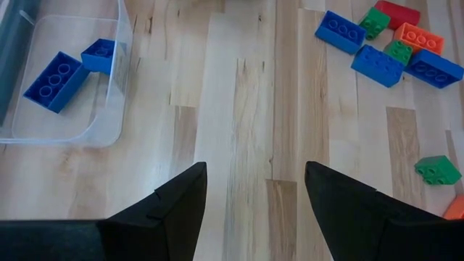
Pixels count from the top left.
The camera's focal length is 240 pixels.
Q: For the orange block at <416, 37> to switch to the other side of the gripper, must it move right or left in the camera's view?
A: Left.
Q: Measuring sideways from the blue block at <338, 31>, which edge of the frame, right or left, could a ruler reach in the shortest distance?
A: Right.
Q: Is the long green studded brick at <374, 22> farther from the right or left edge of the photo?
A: Left.
